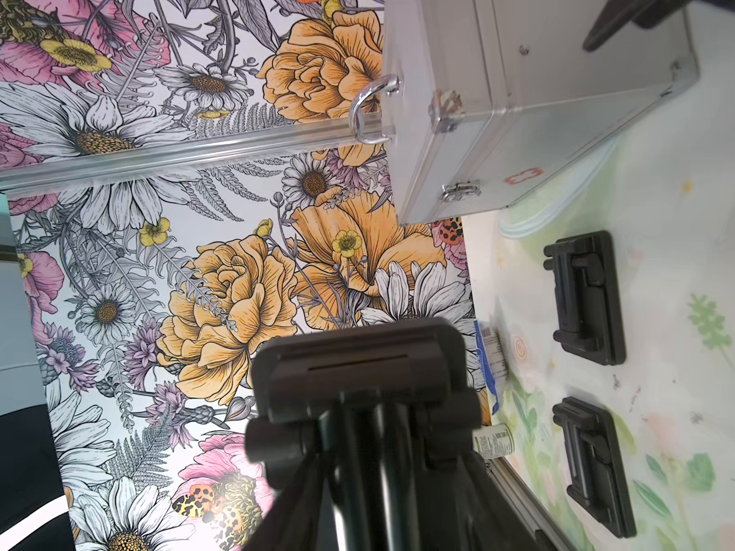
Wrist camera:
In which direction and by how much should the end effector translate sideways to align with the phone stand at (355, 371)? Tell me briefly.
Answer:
Should be 0.009 m to the left.
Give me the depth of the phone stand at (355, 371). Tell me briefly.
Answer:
It's roughly 0.079 m from the lens.
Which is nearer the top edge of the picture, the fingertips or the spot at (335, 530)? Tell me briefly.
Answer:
The fingertips are closer to the top edge than the spot at (335, 530).
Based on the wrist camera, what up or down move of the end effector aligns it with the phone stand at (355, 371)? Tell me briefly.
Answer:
You need 0.034 m up.
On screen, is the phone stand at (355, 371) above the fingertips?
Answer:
Yes.
